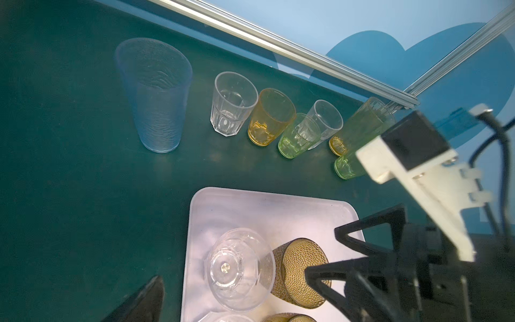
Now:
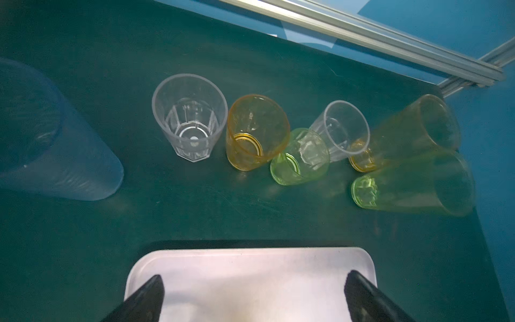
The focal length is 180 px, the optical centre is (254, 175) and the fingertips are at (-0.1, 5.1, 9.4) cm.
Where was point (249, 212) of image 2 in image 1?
[266, 172]
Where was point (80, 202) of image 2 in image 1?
[151, 152]
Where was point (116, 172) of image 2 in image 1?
[180, 132]
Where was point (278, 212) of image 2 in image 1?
[285, 175]
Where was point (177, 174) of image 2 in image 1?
[215, 143]
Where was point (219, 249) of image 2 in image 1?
[251, 191]
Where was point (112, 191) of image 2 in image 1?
[171, 148]
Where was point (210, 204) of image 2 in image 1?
[239, 164]
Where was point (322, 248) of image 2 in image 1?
[321, 199]
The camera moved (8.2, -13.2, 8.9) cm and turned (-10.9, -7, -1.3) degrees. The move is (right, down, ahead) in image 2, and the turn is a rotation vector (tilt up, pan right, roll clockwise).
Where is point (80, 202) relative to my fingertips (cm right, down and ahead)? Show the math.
Same point in image 1: (151, 152)
Lens distortion: small
Corrected for the turn = (151, 152) rotated by (10.9, 7, 1.3) degrees = (176, 116)
Parallax in x = 176 - 80 = 96 px
Pixels from centre = 176 - 254 = -78 px
Depth = (focal length * move right - pixels from centre * move ahead) / parallax = (180 * 8.2 - (-78) * 8.9) / 96 = (1476 - (-694.2)) / 96 = 2170.2 / 96 = 22.6 cm
Right of the camera ~ -21.8 cm
Down from the camera ~ 3.0 cm
Offset = (right, down, depth) - fingertips = (-21.8, 3.0, 22.6) - (-0.1, 5.1, 9.4) = (-21.7, -2.1, 13.2) cm
Between the fingers? no
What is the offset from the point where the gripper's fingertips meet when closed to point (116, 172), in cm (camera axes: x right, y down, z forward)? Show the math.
Same point in image 1: (180, 132)
Lens distortion: small
Corrected for the turn = (180, 132) rotated by (10.9, 7, 1.3) degrees = (202, 95)
Parallax in x = 202 - 116 = 86 px
Pixels from centre = 202 - 254 = -52 px
Depth = (focal length * move right - pixels from centre * move ahead) / parallax = (180 * 8.2 - (-52) * 8.9) / 86 = (1476 - (-462.8)) / 86 = 1938.8 / 86 = 22.5 cm
Right of the camera = (x - centre x) * depth / focal length = (116 - 254) * 22.5 / 180 = -17.2 cm
Down from the camera = (y - centre y) * depth / focal length = (172 - 175) * 22.5 / 180 = -0.4 cm
Offset = (right, down, depth) - fingertips = (-17.2, -0.4, 22.5) - (-0.1, 5.1, 9.4) = (-17.1, -5.5, 13.1) cm
Between the fingers? no
